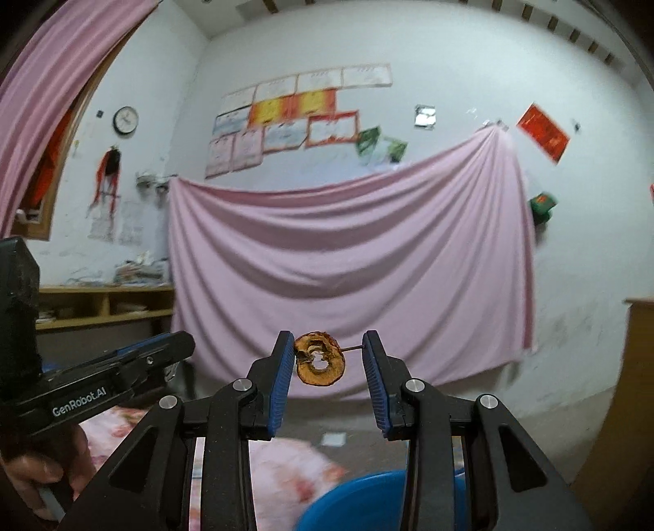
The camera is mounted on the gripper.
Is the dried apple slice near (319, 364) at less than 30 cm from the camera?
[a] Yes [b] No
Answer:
a
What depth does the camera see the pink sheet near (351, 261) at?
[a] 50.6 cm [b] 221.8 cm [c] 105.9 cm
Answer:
c
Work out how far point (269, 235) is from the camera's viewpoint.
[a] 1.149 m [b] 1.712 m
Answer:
a
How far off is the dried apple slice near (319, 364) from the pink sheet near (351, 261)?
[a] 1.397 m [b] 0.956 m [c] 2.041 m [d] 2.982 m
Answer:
b
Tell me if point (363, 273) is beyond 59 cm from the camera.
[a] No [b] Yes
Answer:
b
